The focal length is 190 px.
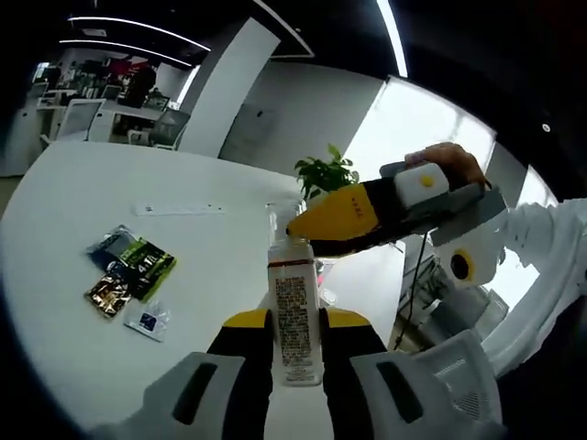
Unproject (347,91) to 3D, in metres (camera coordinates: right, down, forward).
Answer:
(0.739, -1.923, 2.370)

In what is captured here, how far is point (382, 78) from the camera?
2086 mm

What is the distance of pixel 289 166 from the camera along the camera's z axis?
287.5 centimetres

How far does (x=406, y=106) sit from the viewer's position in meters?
2.002

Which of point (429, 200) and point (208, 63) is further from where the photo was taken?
point (208, 63)

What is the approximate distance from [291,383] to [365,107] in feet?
9.521

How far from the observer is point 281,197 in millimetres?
970

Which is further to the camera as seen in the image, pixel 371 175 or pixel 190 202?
pixel 371 175

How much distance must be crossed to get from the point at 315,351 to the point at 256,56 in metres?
3.337

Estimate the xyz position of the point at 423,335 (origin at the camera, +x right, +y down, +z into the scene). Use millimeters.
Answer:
(1106, 1020, 1216)

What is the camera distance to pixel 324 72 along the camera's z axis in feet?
8.272

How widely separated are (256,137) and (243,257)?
10.571 feet

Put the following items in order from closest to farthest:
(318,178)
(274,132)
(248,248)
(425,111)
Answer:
(248,248), (318,178), (425,111), (274,132)

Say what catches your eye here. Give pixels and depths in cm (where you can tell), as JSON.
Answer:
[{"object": "bottle", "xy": [295, 317], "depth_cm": 9.6}, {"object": "white table", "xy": [83, 229]}]

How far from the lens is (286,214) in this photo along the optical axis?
114 millimetres

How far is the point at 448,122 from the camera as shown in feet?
5.603

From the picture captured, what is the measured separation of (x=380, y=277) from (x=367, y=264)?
0.258 feet

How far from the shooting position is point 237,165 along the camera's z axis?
44.87 inches
